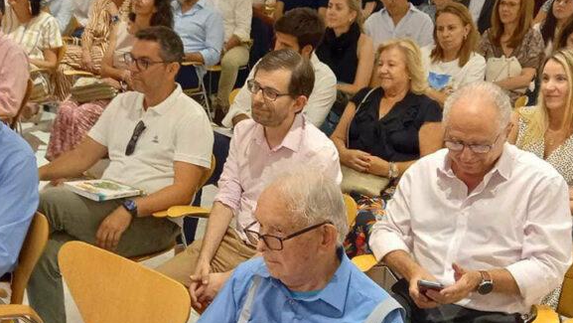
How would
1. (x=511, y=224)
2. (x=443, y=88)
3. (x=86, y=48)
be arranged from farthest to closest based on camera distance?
(x=86, y=48) > (x=443, y=88) > (x=511, y=224)

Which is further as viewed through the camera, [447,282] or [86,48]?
[86,48]

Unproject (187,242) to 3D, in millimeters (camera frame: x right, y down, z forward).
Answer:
(-539, 441, 3602)

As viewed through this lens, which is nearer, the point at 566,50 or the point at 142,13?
the point at 566,50

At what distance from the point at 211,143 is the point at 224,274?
2.43ft

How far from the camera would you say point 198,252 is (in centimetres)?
291

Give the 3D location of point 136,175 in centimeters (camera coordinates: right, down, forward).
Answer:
(-71, 7, 314)

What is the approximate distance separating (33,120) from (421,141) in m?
4.24

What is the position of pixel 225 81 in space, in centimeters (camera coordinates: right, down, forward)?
(-56, -72, 614)

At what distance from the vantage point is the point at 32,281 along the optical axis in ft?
8.92

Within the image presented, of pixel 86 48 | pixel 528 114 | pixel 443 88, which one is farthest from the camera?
pixel 86 48

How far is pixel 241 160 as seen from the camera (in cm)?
290

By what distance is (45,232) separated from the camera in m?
2.40

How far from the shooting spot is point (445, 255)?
94.3 inches

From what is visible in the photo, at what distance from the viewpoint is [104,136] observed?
3.32 m

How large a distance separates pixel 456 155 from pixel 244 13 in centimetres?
467

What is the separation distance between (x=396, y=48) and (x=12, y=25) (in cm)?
350

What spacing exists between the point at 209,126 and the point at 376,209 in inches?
35.6

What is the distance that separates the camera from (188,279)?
2.75 m

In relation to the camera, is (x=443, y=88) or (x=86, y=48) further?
(x=86, y=48)

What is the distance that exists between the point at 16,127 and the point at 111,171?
1821 millimetres

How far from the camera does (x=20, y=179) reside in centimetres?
239

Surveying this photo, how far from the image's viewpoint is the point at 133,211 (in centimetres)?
293
